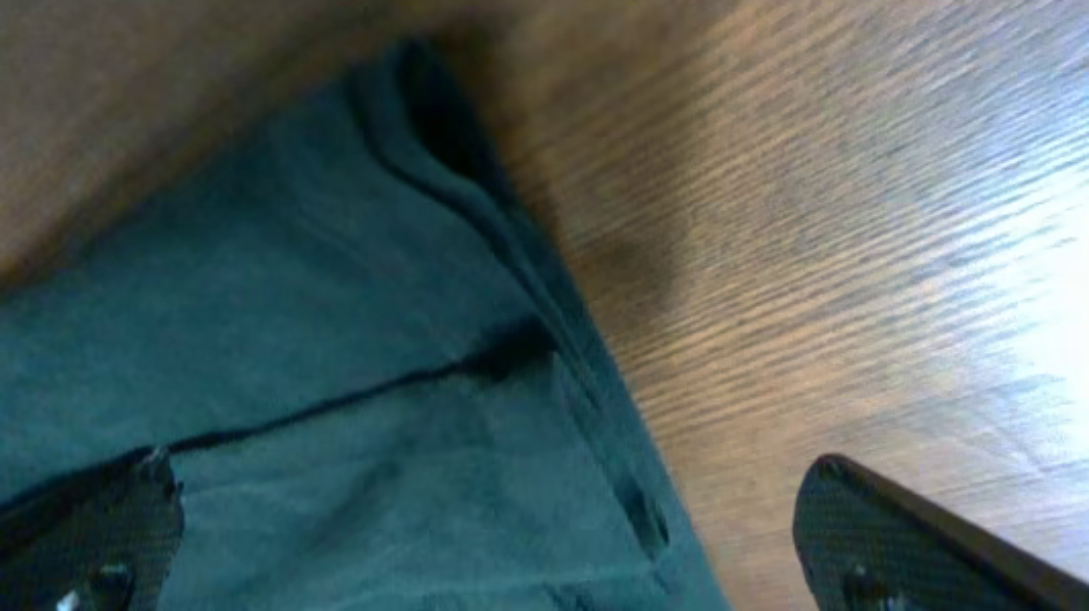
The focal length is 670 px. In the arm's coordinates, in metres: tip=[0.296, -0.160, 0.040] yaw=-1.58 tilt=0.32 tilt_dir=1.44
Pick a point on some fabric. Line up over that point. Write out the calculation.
Fabric: pixel (319, 327)
Going straight down, the gripper lands at: (565, 321)
Offset right in the picture ≈ -0.060 m
Offset up in the picture ≈ -0.013 m
Picture right, in the arm's axes = (cos(yaw), sin(yaw)) = (cos(-1.58), sin(-1.58)) = (-0.009, -1.000)
Picture up, in the arm's axes = (-sin(yaw), cos(yaw)) = (1.000, -0.009)
Move = offset right × picture right + offset up × picture up = -0.060 × (-0.009, -1.000) + (-0.013) × (1.000, -0.009) = (-0.012, 0.060) m
Target = tip + move = (0.296, -0.160) + (-0.012, 0.060) = (0.284, -0.100) m
Distance to move = √((-0.012)² + 0.060²) = 0.061 m
Lined up before moving (within 0.02 m)? 0.061 ≥ 0.02, so no
